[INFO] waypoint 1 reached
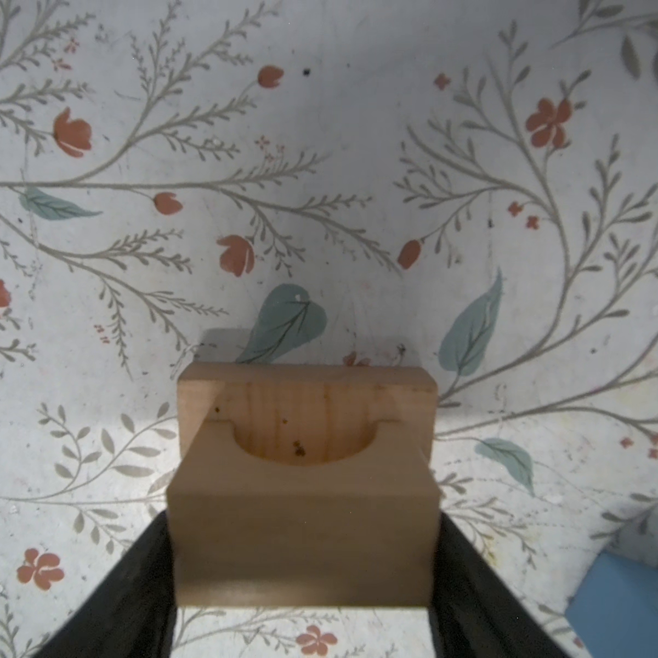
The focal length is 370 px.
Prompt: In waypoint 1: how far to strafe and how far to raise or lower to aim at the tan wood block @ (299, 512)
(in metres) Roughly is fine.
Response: Left by 0.00 metres, up by 0.02 metres

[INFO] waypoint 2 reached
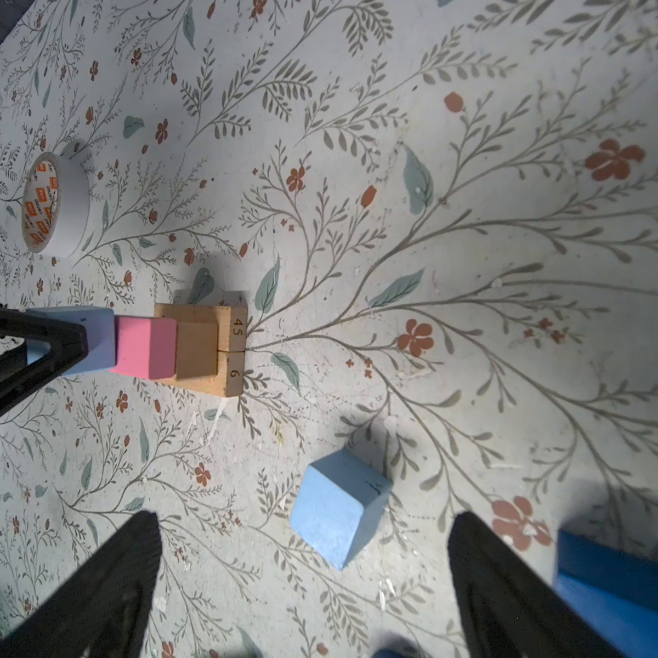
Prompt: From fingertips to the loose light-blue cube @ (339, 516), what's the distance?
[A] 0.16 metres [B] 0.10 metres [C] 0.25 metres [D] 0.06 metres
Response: D

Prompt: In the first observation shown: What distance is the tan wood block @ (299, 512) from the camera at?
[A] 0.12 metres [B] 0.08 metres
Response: B

